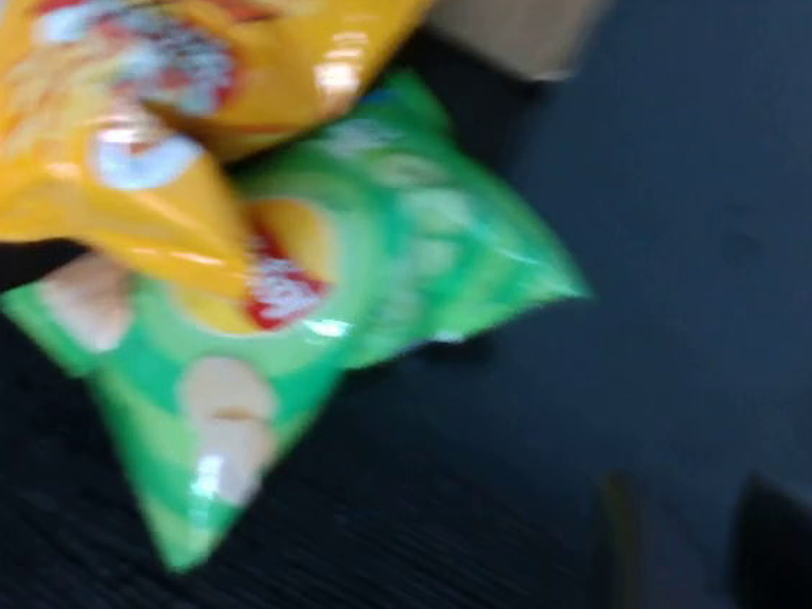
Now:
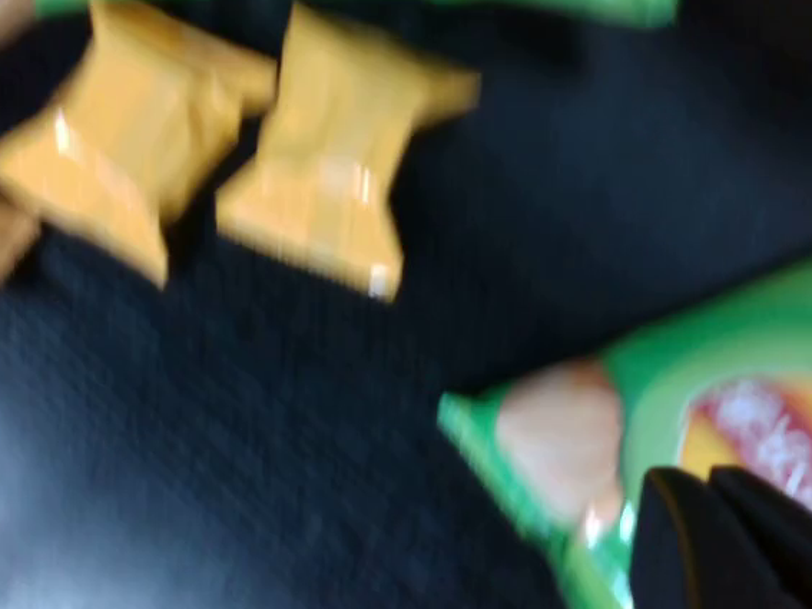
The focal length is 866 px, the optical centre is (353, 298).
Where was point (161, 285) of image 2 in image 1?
out of view
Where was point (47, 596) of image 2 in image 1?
out of view
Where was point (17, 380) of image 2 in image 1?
out of view
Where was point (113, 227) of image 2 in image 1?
out of view
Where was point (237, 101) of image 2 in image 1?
out of view
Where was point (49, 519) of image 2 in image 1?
out of view
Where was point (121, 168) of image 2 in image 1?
out of view
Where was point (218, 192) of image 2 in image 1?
out of view
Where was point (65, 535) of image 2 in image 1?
out of view
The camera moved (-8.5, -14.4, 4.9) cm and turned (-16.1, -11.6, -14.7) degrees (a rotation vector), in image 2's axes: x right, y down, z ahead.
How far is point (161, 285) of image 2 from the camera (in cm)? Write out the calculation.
In image 1: out of view, so can't triangulate
Depth ≈ 30.2 cm
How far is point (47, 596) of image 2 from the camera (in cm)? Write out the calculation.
In image 1: out of view, so can't triangulate
Depth ≈ 29.7 cm
